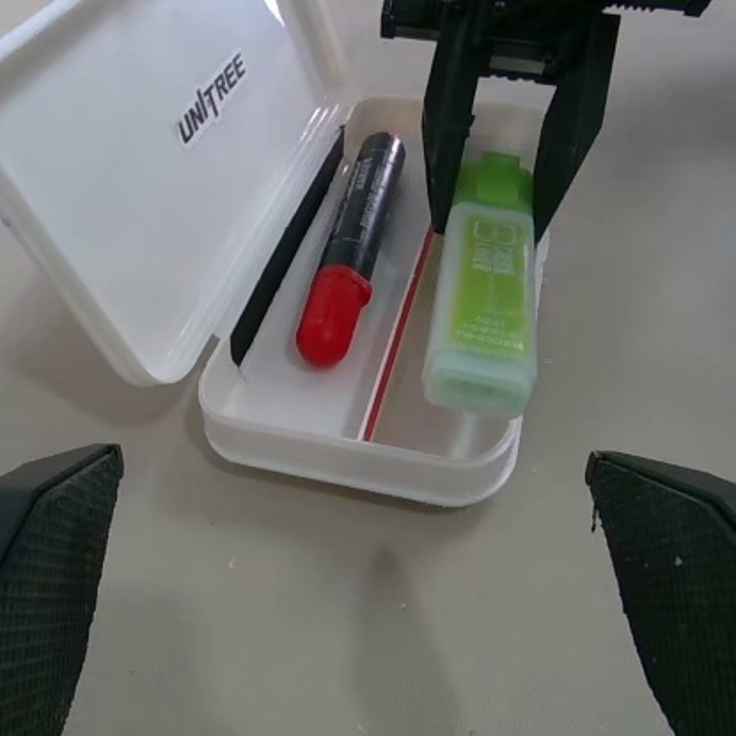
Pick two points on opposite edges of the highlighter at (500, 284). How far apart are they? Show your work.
Real size ~ 2.5 cm
Opposite edges: (439, 275), (534, 290)
Size in pixels = sqrt((534 - 439)**2 + (290 - 275)**2) = 96 px
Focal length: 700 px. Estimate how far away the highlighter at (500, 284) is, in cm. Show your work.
Distance from the camera = focal length * real size / size in pixels = 700 * 2.5 / 96 = 18.2 cm
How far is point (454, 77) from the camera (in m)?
0.205
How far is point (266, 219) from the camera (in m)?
0.200
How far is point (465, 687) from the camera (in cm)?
13.6
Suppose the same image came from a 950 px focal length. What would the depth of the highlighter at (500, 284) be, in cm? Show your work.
Distance from the camera = focal length * real size / size in pixels = 950 * 2.5 / 96 = 24.7 cm
